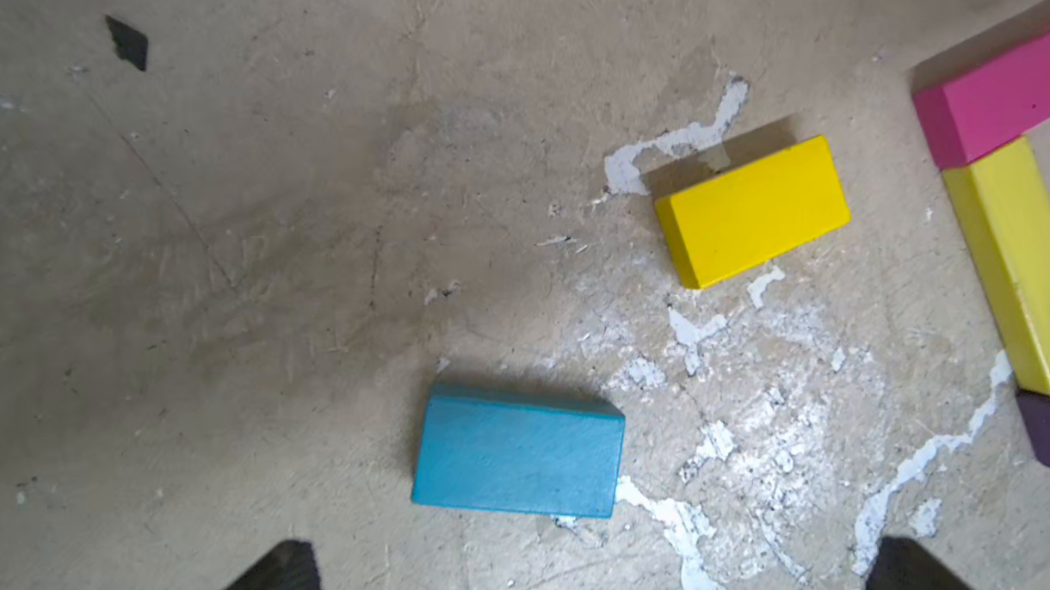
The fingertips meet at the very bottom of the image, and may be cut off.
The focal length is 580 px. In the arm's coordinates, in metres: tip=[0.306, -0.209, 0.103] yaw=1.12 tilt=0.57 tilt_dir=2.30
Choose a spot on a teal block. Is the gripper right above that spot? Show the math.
Teal block: at (515, 451)
Going straight down, the gripper lands at: (540, 447)
Offset right in the image ≈ -0.007 m
Offset up in the image ≈ -0.001 m
Image right, in the arm's axes = (cos(yaw), sin(yaw)) = (cos(1.12), sin(1.12)) = (0.436, 0.900)
Image up, in the arm's axes = (-sin(yaw), cos(yaw)) = (-0.900, 0.436)
Move = offset right * image right + offset up * image up = -0.007 * (0.436, 0.900) + (-0.001) * (-0.900, 0.436) = (-0.002, -0.007) m
New position = tip + move = (0.306, -0.209) + (-0.002, -0.007) = (0.304, -0.216) m
Length of the move = sqrt((-0.002)^2 + (-0.007)^2) = 0.007 m
Lined up (within 0.02 m)? 0.007 < 0.02, so yes
